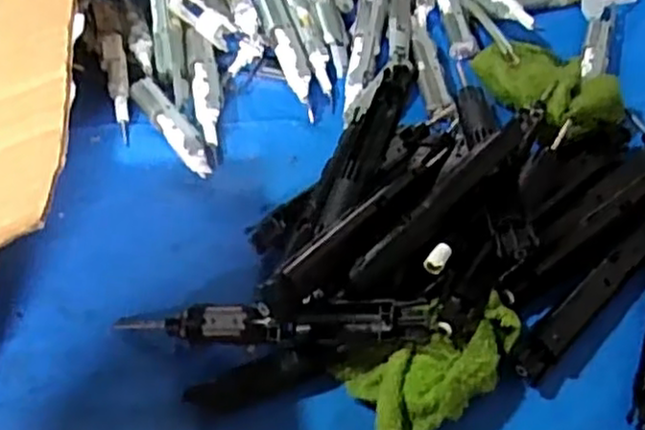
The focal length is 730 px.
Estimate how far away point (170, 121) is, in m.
0.48
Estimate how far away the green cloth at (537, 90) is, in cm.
51.6
